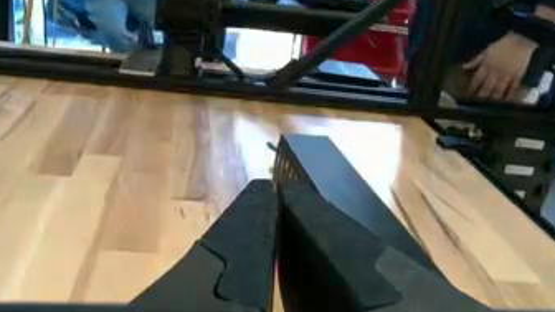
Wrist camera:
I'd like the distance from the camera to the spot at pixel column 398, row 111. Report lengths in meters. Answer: 0.830
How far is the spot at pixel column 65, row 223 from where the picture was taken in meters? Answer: 0.405
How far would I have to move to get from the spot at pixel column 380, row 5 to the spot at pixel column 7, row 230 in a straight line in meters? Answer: 0.603
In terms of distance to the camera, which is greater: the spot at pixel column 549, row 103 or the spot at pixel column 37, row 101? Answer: spot at pixel column 549, row 103
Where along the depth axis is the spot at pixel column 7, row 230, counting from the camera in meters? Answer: 0.383
